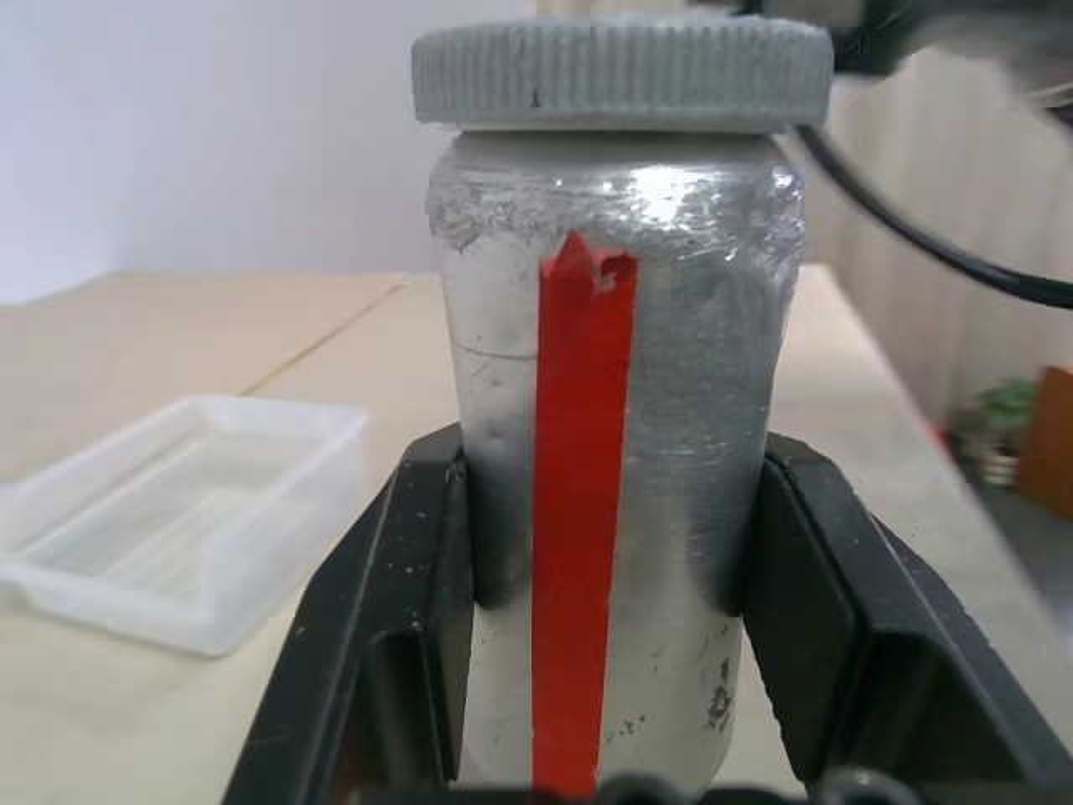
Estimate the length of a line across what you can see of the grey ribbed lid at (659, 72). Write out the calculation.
Actual span ≈ 4.3 cm
Edge pixels: (411, 72), (832, 72)
Span in the image = 832 - 411 = 421 px
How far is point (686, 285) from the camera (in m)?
0.065
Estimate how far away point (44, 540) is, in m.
0.246
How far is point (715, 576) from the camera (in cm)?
8.0
